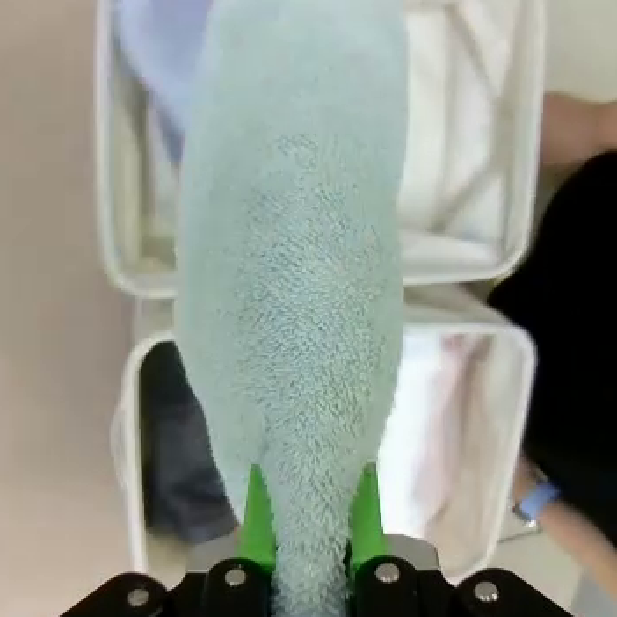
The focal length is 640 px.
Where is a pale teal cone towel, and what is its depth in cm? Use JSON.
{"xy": [292, 268], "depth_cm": 15.1}
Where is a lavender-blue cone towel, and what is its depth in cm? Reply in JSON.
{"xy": [159, 13], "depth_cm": 27.8}
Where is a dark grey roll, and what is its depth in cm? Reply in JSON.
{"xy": [180, 452], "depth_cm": 46.1}
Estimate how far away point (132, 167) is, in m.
0.376
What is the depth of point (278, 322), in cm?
14.6
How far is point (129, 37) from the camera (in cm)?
29.2
